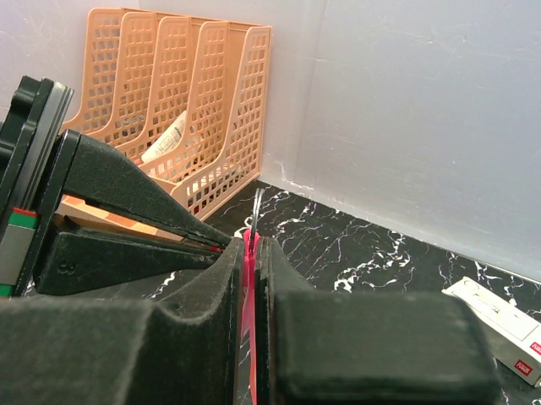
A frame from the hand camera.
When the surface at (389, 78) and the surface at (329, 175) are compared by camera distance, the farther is the surface at (329, 175).
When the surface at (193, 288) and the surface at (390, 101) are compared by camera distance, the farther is the surface at (390, 101).
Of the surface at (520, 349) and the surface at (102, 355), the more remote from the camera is the surface at (520, 349).
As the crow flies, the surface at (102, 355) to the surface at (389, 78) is 21.7in.
